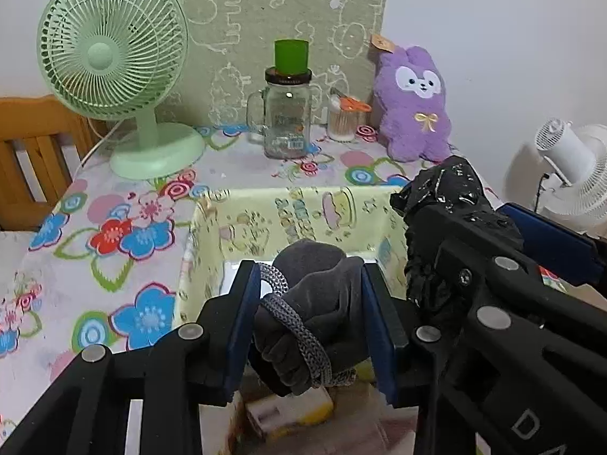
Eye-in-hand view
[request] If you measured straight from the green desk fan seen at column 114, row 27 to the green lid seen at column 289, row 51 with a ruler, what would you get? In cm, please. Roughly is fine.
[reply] Roughly 25 cm.
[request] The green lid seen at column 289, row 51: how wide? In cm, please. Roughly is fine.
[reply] The green lid seen at column 289, row 51: about 5 cm.
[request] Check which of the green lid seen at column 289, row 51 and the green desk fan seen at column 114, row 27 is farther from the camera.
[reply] The green lid.
